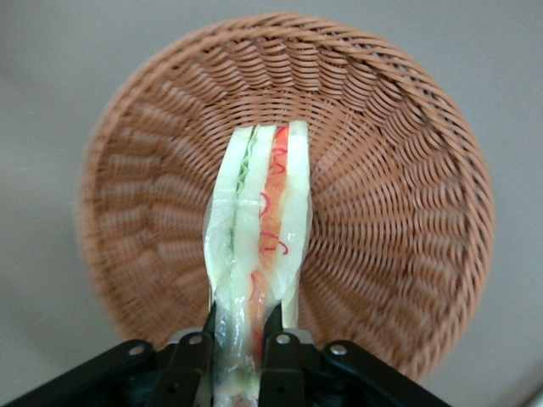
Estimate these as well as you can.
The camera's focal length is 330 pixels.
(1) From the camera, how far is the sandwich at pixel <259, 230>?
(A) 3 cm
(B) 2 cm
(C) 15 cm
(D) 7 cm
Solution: C
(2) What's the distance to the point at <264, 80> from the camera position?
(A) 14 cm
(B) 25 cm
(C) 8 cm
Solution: B
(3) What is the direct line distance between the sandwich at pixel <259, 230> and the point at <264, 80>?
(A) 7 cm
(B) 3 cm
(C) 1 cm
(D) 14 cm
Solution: D
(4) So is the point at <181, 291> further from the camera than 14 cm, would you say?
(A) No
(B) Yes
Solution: B
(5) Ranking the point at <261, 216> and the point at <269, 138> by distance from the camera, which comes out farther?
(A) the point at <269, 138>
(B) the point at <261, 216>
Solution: A
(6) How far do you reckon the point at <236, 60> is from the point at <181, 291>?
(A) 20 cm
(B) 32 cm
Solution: A
